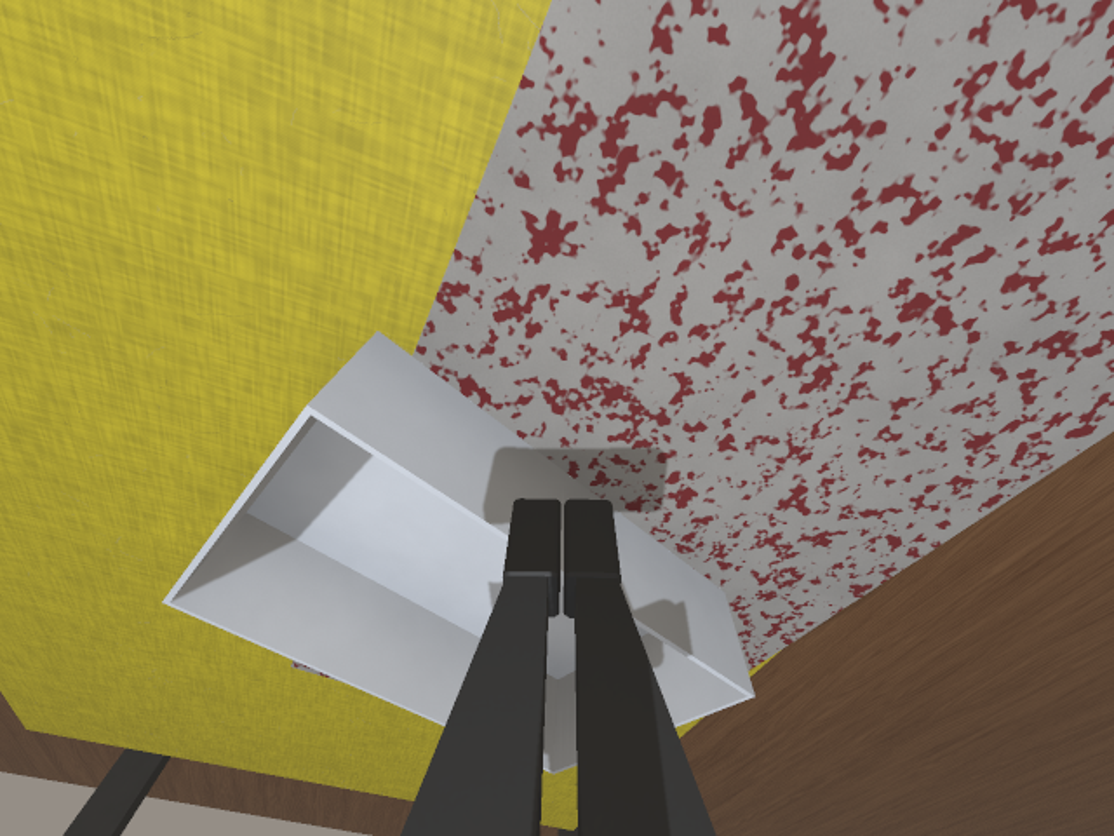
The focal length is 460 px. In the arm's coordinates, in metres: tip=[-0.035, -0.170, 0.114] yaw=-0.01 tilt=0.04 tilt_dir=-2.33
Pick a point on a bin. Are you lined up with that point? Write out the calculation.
Bin: pixel (423, 566)
Going straight down, the gripper lands at: (572, 330)
Gap right in the picture: about -0.081 m
Gap up in the picture: about -0.144 m
Picture right, in the arm's axes = (cos(yaw), sin(yaw)) = (cos(-0.01), sin(-0.01)) = (1.000, -0.010)
Picture up, in the arm's axes = (-sin(yaw), cos(yaw)) = (0.010, 1.000)
Move = gap right * picture right + gap up * picture up = -0.081 * (1.000, -0.010) + (-0.144) * (0.010, 1.000) = (-0.082, -0.143) m
Target = tip + move = (-0.035, -0.170) + (-0.082, -0.143) = (-0.117, -0.313) m
Distance to move = sqrt((-0.082)^2 + (-0.143)^2) = 0.165 m
Lined up (within 0.02 m)? 0.165 >= 0.02, so no
